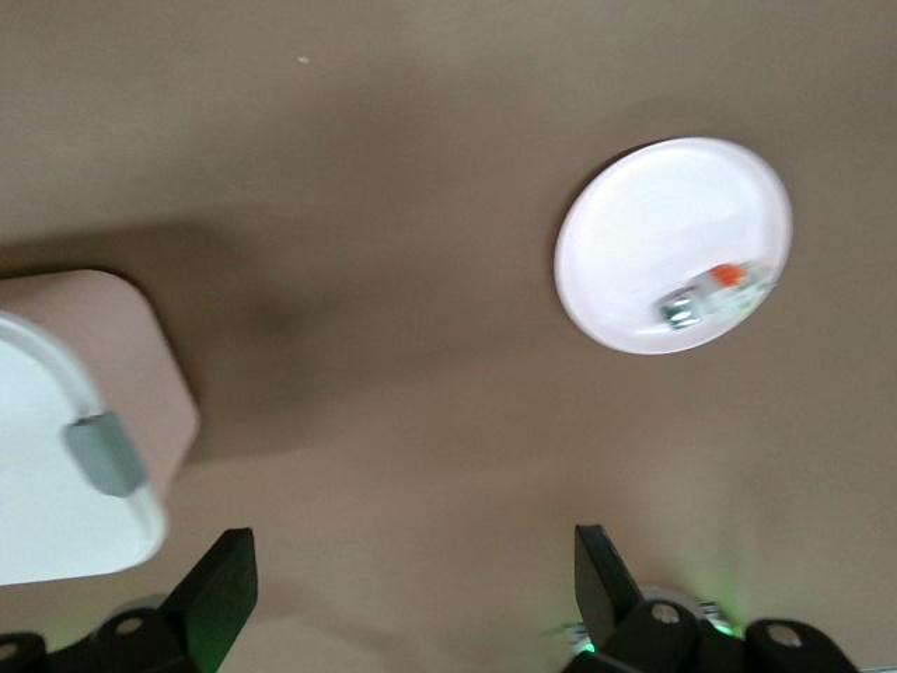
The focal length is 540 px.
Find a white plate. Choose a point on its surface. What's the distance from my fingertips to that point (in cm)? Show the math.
Where the fingertips would meet: pixel (416, 536), depth ~ 16.4 cm
White plate: pixel (683, 206), depth ~ 43.6 cm
Ahead = object depth - fingertip depth = 43.6 - 16.4 = 27.2 cm
Right of the fingertips ~ 19.8 cm
Down from the fingertips ~ -16.6 cm
Total distance = sqrt(ahead**2 + right**2 + down**2) = sqrt(27.2**2 + 19.8**2 + (-16.6)**2) = 37.5 cm
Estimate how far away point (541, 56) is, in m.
0.390
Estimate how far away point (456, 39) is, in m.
0.386
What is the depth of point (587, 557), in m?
0.134
